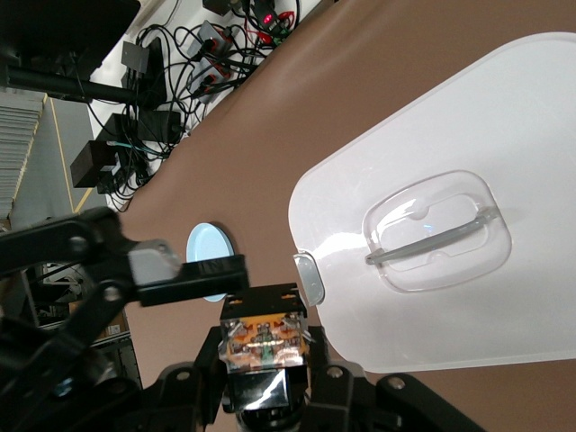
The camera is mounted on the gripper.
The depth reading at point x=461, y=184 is 0.293 metres.
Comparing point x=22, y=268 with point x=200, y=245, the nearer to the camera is point x=22, y=268.
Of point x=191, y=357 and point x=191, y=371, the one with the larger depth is point x=191, y=357.
